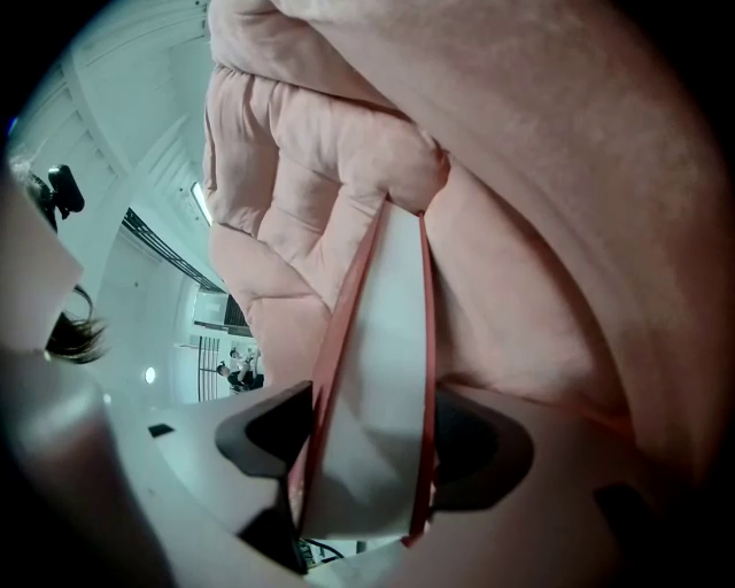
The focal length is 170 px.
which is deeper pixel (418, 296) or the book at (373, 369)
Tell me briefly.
From the camera's viewpoint, the farther of pixel (418, 296) and the book at (373, 369) is pixel (418, 296).

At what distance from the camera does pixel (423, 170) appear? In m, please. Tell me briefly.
The camera is separated from pixel (423, 170) by 0.145m.

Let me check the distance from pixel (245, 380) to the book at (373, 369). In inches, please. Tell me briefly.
The actual distance between pixel (245, 380) and the book at (373, 369) is close to 122.7in.

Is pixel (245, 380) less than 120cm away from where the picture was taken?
no

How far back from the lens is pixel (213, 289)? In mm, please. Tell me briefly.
The camera sees pixel (213, 289) at a depth of 3967mm.

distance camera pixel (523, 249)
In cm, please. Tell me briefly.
The camera sees pixel (523, 249) at a depth of 6.8cm.

